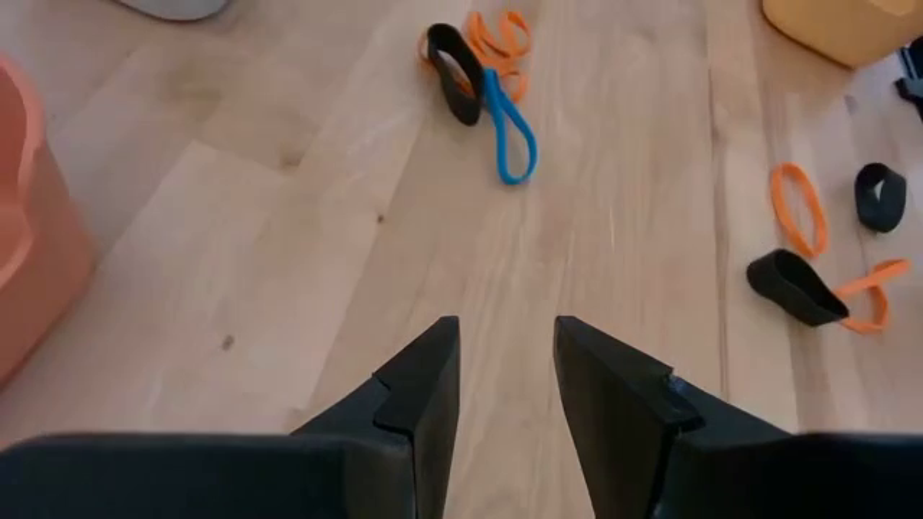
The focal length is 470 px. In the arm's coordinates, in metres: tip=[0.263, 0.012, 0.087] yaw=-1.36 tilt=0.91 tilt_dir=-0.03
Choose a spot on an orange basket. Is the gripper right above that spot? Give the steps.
Orange basket: at (46, 250)
Spot straight below the gripper: (421, 424)
Offset right in the image ≈ -0.122 m
Offset up in the image ≈ 0.032 m
Image right, in the arm's axes = (cos(yaw), sin(yaw)) = (cos(-1.36), sin(-1.36)) = (0.209, -0.978)
Image up, in the arm's axes = (-sin(yaw), cos(yaw)) = (0.978, 0.209)
Move = offset right * image right + offset up * image up = -0.122 * (0.209, -0.978) + 0.032 * (0.978, 0.209) = (0.006, 0.126) m
Target = tip + move = (0.263, 0.012) + (0.006, 0.126) = (0.269, 0.138) m
Length of the move = sqrt(0.006^2 + 0.126^2) = 0.126 m
Lined up (within 0.02 m)? 0.126 >= 0.02, so no
